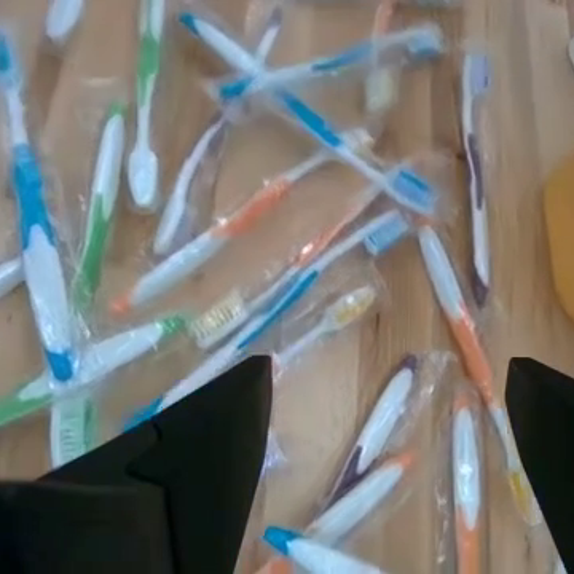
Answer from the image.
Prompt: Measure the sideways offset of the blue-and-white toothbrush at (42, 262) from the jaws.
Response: My estimate is 140 millimetres left.

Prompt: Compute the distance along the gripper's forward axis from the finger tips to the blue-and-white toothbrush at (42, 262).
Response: Looks like 117 millimetres.

